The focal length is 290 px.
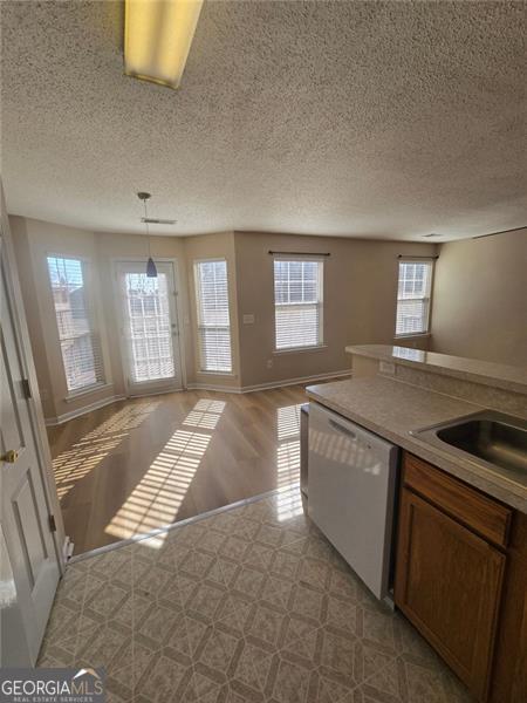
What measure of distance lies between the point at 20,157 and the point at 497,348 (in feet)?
21.9

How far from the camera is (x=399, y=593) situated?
4.25 feet

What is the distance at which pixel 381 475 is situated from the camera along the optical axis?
1245mm

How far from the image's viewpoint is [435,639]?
3.79 ft

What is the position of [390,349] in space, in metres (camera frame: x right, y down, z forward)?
(0.96, -0.01, 2.15)

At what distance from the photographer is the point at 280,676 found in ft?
3.83

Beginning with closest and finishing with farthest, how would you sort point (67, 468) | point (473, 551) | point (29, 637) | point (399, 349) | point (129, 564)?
1. point (473, 551)
2. point (29, 637)
3. point (129, 564)
4. point (399, 349)
5. point (67, 468)

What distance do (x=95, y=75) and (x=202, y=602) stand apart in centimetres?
247

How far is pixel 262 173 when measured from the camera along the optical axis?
2.17m

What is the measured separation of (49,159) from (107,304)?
8.15 ft

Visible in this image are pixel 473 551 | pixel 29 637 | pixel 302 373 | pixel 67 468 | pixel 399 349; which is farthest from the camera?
pixel 302 373

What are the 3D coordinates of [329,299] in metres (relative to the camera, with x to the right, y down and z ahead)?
(1.13, -0.89, 4.89)

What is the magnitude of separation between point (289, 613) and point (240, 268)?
3.74m

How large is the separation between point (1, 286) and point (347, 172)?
90.5 inches

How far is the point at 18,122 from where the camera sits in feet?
4.76

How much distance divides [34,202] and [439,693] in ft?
13.8

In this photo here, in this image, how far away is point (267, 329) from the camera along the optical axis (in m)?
4.52

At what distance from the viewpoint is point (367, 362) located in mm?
2232

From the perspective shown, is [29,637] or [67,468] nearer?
[29,637]

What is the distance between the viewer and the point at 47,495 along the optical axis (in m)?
1.54

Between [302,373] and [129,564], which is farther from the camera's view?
[302,373]

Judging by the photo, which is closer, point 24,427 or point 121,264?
point 24,427

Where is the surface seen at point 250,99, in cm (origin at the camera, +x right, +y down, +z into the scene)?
(-6, -119, 135)
